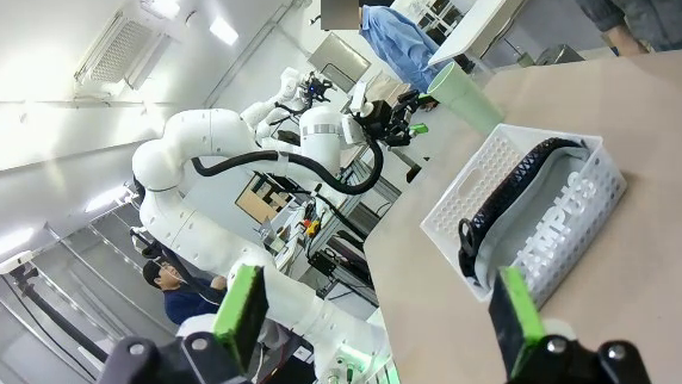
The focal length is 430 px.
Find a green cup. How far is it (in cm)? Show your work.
Location: (453, 87)
Opposite edges: (454, 112), (479, 88)
Apparent size = √((479 - 454)² + (112 - 88)²) = 35 px
True size ≈ 7.2 cm
Depth = focal length × true size / apparent size = 430 × 7.2 / 35 = 88.5 cm
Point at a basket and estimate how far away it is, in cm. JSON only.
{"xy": [557, 230], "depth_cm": 41.3}
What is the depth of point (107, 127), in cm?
325.1
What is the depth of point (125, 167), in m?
4.057
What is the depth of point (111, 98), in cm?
298.4
